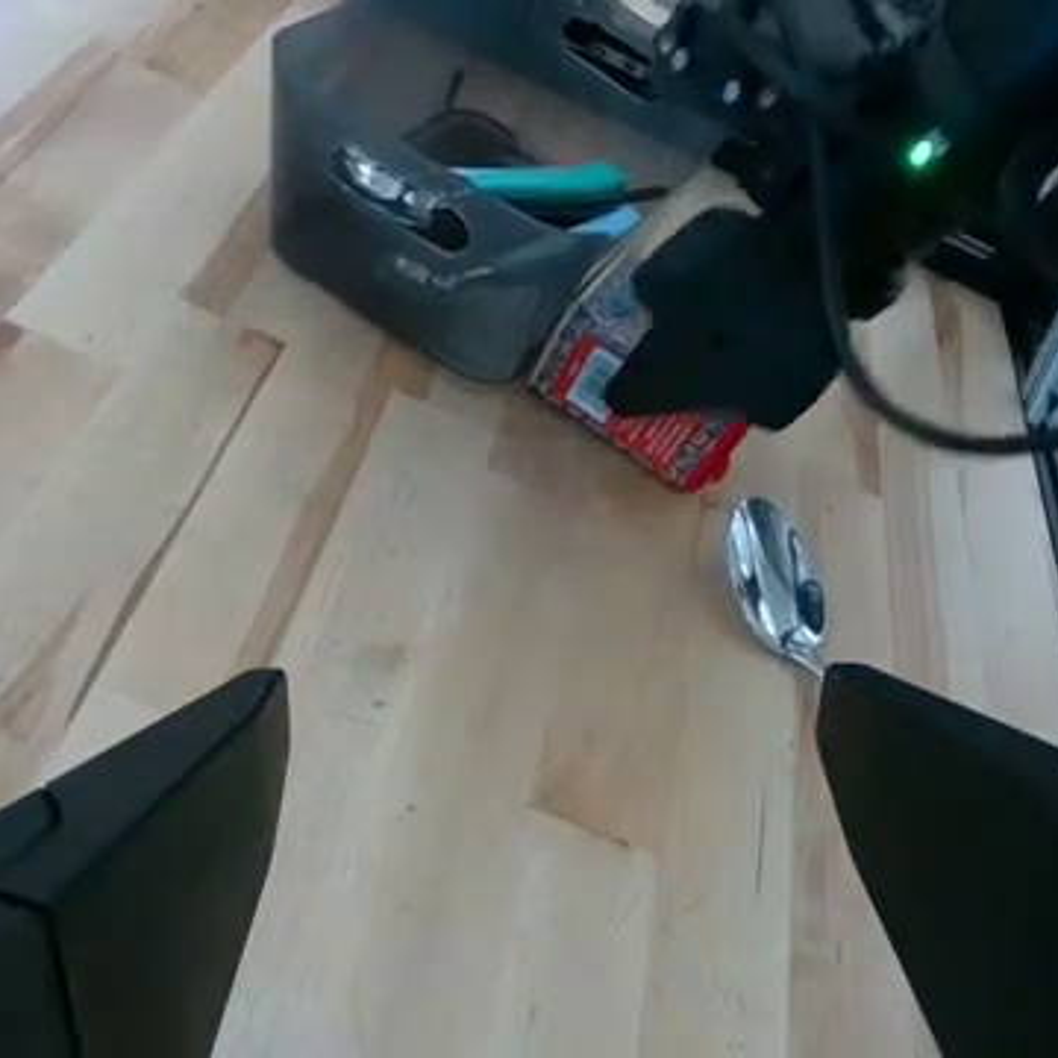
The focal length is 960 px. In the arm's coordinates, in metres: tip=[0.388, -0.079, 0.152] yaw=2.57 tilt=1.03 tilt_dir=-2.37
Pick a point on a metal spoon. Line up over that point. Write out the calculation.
Metal spoon: pixel (768, 559)
Spot straight below the gripper: (288, 992)
Offset right in the image ≈ 0.164 m
Offset up in the image ≈ 0.160 m
Image right, in the arm's axes = (cos(yaw), sin(yaw)) = (cos(2.57), sin(2.57)) = (-0.841, 0.541)
Image up, in the arm's axes = (-sin(yaw), cos(yaw)) = (-0.541, -0.841)
Move = offset right × image right + offset up × image up = 0.164 × (-0.841, 0.541) + 0.160 × (-0.541, -0.841) = (-0.224, -0.046) m
New position = tip + move = (0.388, -0.079) + (-0.224, -0.046) = (0.164, -0.125) m
Length of the move = √((-0.224)² + (-0.046)²) = 0.229 m
Already lined up (within 0.02 m)? 0.229 ≥ 0.02, so no
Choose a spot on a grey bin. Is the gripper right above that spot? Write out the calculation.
Grey bin: pixel (389, 63)
Spot straight below the gripper: (288, 992)
Offset right in the image ≈ -0.004 m
Offset up in the image ≈ 0.391 m
Image right, in the arm's axes = (cos(yaw), sin(yaw)) = (cos(2.57), sin(2.57)) = (-0.841, 0.541)
Image up, in the arm's axes = (-sin(yaw), cos(yaw)) = (-0.541, -0.841)
Move = offset right × image right + offset up × image up = -0.004 × (-0.841, 0.541) + 0.391 × (-0.541, -0.841) = (-0.208, -0.331) m
New position = tip + move = (0.388, -0.079) + (-0.208, -0.331) = (0.180, -0.410) m
Length of the move = √((-0.208)² + (-0.331)²) = 0.391 m
Lined up (within 0.02 m)? 0.391 ≥ 0.02, so no
